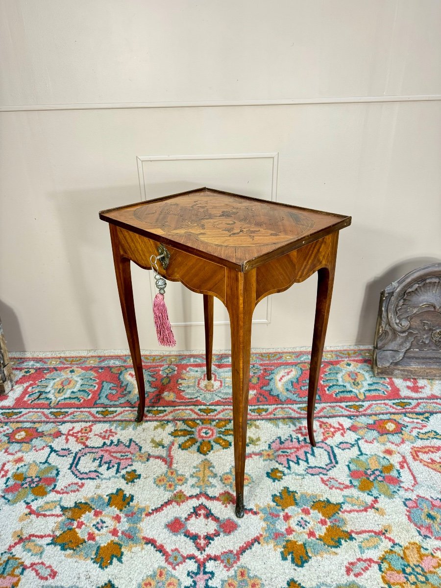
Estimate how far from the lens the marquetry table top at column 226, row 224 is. 1.356 meters
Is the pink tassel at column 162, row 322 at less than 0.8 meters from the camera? No
